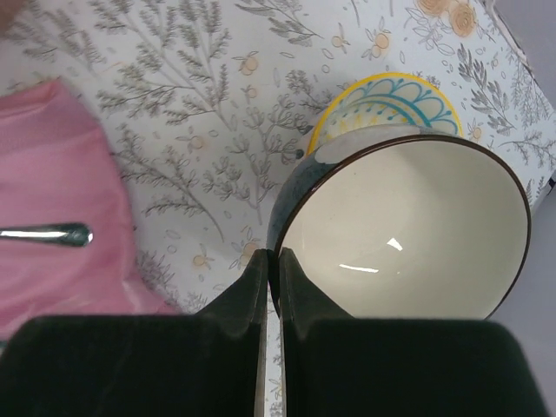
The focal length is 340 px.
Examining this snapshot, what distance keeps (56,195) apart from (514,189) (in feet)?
0.82

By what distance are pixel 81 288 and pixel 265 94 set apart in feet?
0.62

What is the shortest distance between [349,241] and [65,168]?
18.1 centimetres

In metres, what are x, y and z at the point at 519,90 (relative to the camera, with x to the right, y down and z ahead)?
(0.245, -0.123, 0.342)

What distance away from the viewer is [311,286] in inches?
3.86

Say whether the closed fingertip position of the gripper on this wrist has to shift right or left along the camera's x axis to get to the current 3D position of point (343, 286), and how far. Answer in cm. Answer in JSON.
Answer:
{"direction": "right", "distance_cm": 3.6}

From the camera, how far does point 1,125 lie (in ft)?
0.60

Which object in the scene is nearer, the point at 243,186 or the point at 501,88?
the point at 243,186

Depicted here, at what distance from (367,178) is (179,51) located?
15.7 cm

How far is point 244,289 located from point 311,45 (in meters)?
0.23

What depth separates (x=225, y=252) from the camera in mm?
270

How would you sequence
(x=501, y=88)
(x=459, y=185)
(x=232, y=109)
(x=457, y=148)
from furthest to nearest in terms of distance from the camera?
(x=501, y=88) > (x=232, y=109) > (x=459, y=185) > (x=457, y=148)

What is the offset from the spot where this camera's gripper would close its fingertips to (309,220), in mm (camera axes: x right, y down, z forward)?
(17, -15, 21)

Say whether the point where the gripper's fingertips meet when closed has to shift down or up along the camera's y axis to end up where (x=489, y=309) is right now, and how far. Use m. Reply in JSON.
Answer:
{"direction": "down", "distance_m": 0.026}

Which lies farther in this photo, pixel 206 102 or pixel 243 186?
pixel 243 186

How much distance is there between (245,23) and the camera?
0.24 m

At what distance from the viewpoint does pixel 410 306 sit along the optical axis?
0.570 feet

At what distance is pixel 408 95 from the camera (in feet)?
0.76

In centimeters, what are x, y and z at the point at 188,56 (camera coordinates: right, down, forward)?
(-6.1, -10.6, 23.2)

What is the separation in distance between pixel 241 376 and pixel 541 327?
42.3cm

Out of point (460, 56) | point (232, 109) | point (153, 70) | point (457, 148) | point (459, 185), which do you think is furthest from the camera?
point (460, 56)

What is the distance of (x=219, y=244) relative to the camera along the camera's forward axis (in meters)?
0.27

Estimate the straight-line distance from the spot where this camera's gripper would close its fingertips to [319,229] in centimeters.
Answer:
3.4

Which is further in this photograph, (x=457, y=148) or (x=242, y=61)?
(x=242, y=61)

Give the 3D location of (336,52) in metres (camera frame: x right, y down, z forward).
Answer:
(0.046, -0.126, 0.268)

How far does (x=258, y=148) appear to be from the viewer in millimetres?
262

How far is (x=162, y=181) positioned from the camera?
0.24 m
